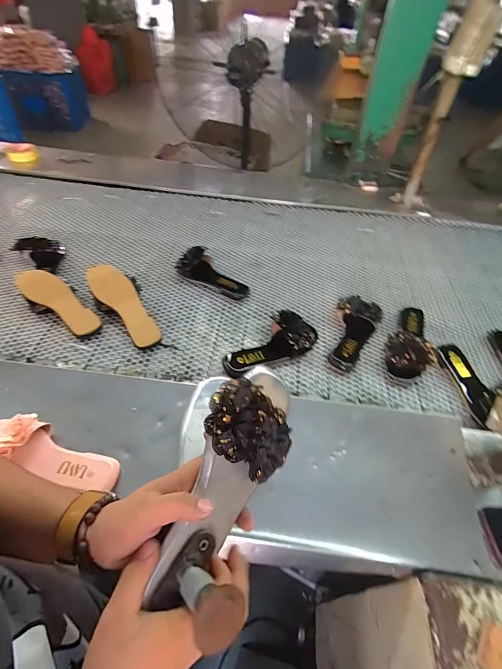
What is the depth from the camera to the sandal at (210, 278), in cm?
88.0
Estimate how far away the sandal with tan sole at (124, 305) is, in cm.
77.7
